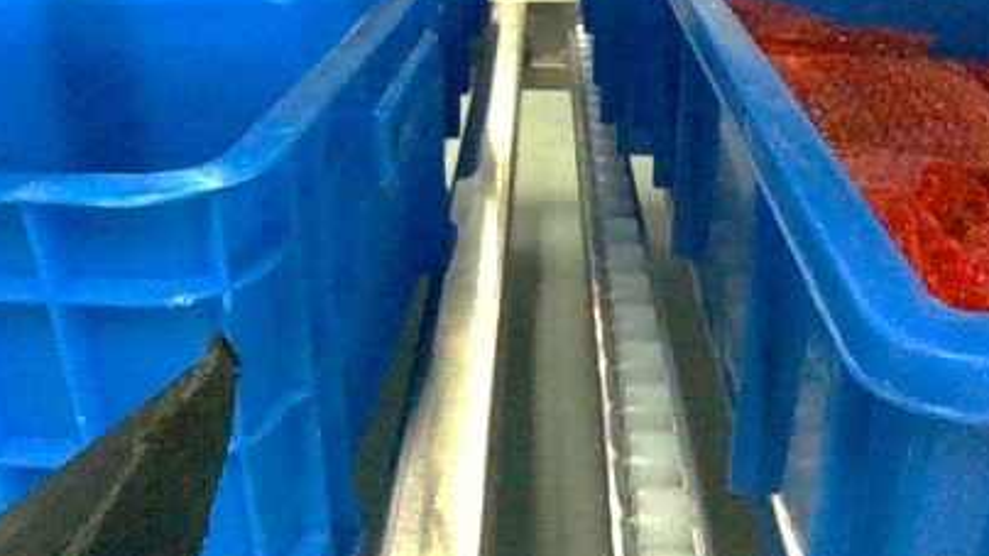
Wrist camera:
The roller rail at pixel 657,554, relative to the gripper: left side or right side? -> Right.
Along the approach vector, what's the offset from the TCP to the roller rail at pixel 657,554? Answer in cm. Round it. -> That'd be 17 cm.
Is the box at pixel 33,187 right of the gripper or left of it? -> Left!
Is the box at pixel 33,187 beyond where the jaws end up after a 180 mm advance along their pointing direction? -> nope
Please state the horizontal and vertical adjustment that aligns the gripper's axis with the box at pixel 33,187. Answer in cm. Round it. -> It's 12 cm left and 4 cm down.
